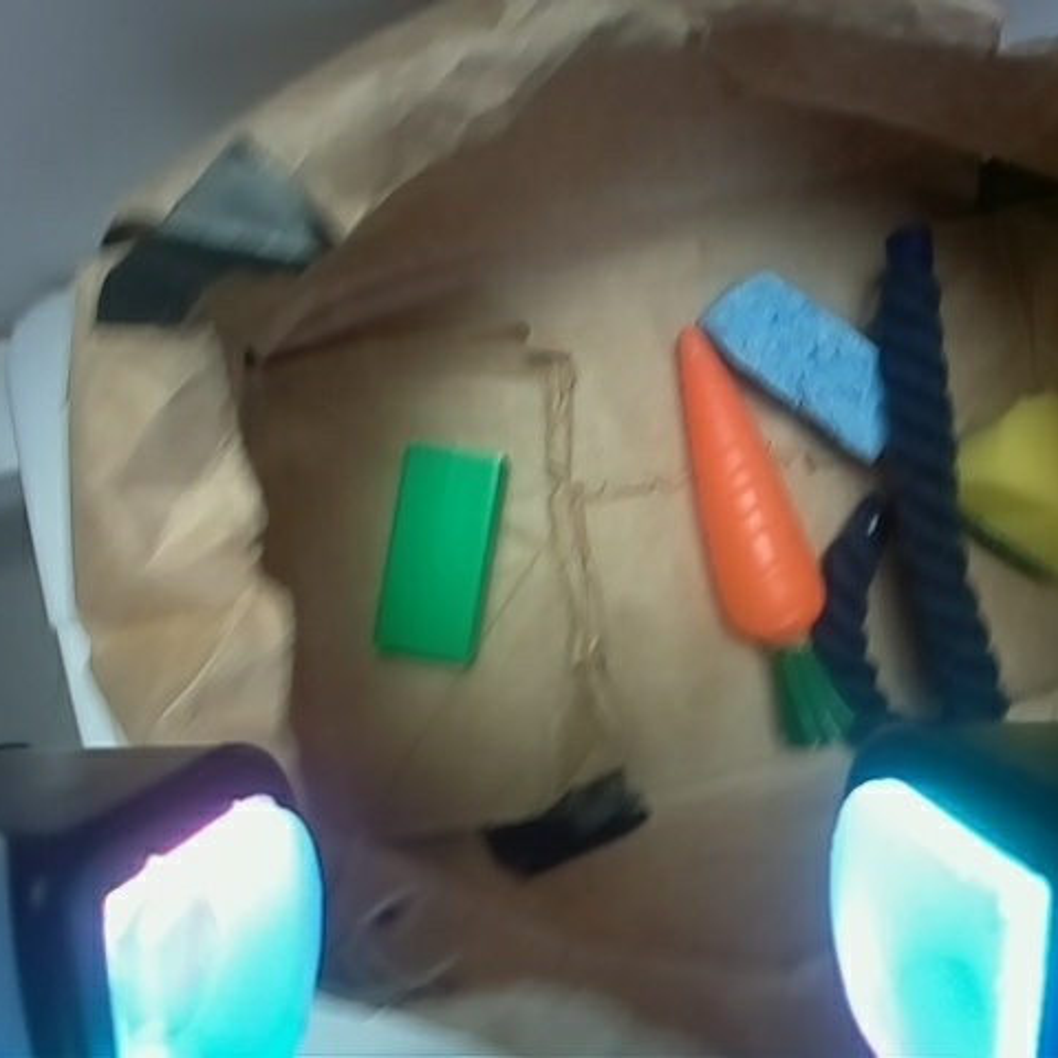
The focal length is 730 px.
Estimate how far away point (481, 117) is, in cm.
13.4
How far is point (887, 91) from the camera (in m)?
0.164
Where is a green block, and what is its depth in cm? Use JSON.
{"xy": [450, 486], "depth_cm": 21.5}
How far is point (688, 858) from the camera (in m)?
0.225
